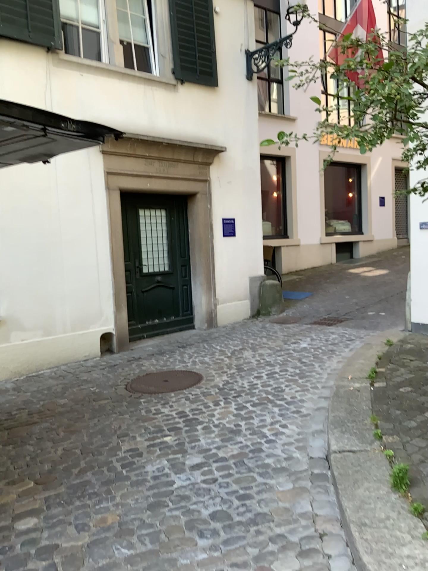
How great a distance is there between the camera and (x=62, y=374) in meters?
4.95

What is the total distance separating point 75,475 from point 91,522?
0.52m

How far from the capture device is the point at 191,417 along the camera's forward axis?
11.6 feet

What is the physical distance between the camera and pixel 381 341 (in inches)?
195

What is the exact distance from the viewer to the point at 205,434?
3201 mm

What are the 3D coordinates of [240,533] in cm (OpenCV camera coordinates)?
(12, 112, 214)

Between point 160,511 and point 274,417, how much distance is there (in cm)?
132

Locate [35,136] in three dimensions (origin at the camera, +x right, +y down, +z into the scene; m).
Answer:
(-1.04, -0.86, 2.76)

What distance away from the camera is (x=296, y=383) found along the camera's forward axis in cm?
412

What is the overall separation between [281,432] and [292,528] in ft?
3.38

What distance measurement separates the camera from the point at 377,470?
2.44 metres

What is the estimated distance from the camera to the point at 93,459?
9.66 ft

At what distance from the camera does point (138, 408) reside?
3.78 meters

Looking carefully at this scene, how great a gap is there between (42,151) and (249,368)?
9.05ft

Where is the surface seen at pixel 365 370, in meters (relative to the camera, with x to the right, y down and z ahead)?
(1.28, 0.74, 4.04)

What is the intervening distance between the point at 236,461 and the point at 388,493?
2.96 ft

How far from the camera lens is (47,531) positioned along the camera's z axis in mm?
2240
